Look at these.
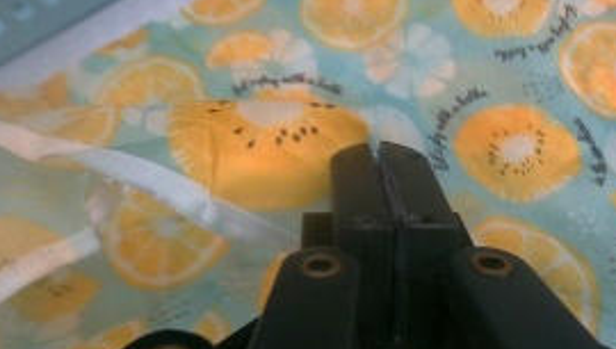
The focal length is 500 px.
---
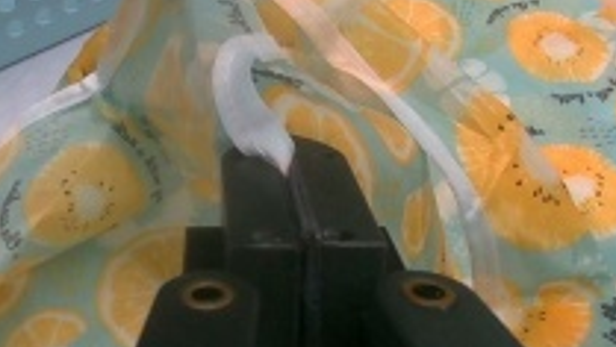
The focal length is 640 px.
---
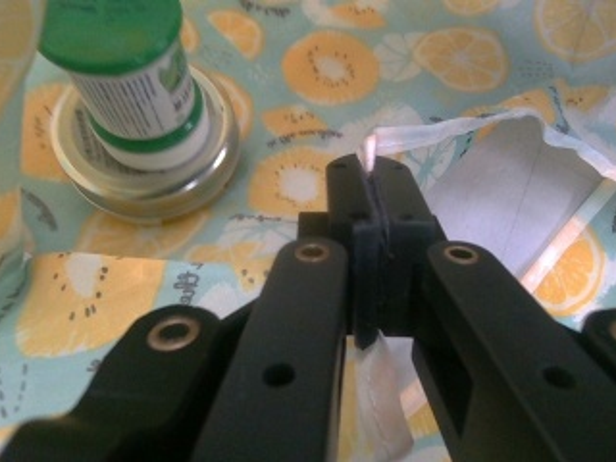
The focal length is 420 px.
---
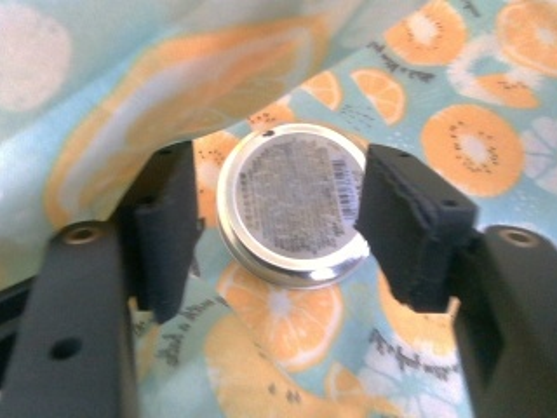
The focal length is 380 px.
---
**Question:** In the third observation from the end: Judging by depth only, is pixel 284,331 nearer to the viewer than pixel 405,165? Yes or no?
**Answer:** yes

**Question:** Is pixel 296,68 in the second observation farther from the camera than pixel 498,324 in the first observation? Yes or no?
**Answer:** yes

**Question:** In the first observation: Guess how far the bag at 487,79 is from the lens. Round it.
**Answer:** 0.21 meters

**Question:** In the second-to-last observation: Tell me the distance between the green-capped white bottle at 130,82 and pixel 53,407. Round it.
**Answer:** 0.11 meters

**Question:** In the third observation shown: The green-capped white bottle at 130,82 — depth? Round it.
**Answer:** 0.12 meters

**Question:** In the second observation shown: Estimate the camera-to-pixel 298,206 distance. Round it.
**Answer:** 0.09 meters

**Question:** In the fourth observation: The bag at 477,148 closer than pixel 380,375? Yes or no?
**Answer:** no

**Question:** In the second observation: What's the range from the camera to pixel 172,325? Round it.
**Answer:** 0.07 meters

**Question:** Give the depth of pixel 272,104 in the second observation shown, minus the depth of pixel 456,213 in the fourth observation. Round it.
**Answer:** 0.05 meters

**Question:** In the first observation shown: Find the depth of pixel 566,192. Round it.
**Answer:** 0.18 meters

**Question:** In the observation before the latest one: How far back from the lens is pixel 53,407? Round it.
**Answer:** 0.15 meters

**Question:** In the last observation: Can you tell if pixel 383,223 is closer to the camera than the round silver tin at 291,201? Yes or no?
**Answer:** yes

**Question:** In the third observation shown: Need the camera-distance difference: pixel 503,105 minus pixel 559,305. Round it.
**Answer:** 0.03 meters

